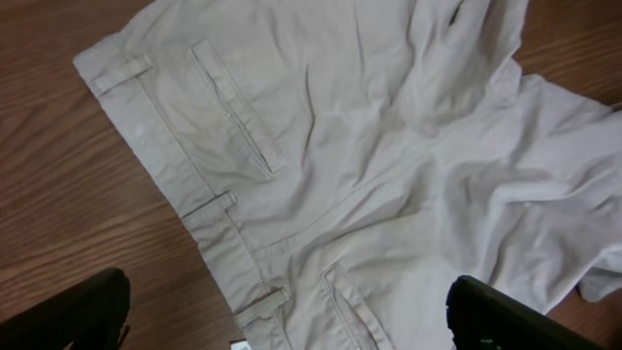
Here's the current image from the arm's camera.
- fingertip-to-pale cream garment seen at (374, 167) distance: 0.274 metres
